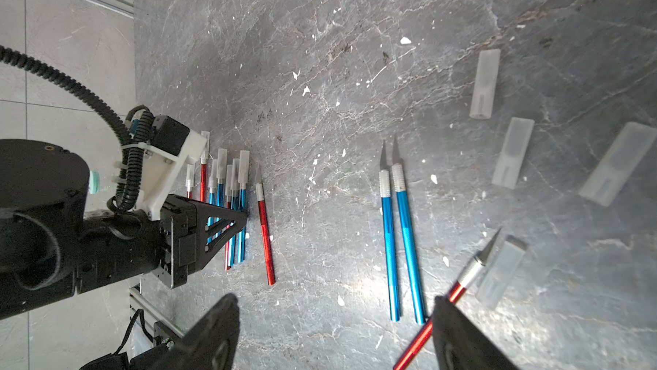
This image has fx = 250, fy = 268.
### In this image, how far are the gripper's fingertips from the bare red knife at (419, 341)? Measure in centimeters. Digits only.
13.6

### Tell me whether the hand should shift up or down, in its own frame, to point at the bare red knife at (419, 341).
down

